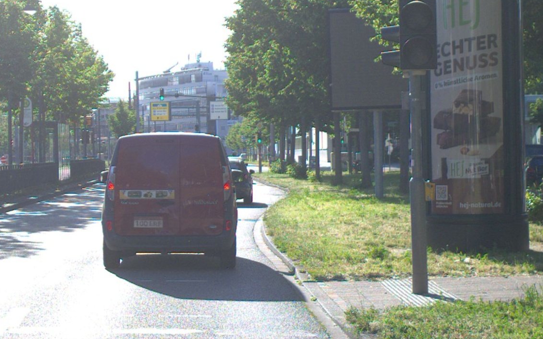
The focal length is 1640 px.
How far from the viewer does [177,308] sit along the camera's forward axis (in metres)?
16.7

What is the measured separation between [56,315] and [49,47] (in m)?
33.5

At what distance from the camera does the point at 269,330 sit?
1484cm

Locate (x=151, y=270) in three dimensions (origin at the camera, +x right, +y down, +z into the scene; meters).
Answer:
(-1.62, 1.36, 22.12)

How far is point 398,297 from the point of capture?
17.9 m

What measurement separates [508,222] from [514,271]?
2.87 meters

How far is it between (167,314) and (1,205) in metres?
29.1

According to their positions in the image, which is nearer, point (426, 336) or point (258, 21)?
point (426, 336)

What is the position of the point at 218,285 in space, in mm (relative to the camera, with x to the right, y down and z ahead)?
(-634, 1371, 19543)

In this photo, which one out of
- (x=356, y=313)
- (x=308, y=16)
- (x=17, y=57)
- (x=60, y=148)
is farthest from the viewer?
(x=60, y=148)

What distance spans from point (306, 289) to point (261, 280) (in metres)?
1.18

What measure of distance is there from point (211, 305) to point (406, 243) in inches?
377

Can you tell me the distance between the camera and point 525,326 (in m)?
13.4

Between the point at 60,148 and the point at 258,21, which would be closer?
the point at 258,21

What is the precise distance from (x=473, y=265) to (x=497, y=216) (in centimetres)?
202

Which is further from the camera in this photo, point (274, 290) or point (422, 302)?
point (274, 290)

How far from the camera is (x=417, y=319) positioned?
1461cm

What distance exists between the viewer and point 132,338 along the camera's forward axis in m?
14.0

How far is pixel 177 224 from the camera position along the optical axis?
20398mm

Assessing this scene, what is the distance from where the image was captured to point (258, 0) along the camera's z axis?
191 feet

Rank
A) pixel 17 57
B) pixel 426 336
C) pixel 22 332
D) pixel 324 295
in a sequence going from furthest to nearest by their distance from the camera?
pixel 17 57
pixel 324 295
pixel 22 332
pixel 426 336

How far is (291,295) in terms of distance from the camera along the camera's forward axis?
60.8 feet

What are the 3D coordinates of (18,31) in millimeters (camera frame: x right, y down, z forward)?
(-7469, -4043, 48178)
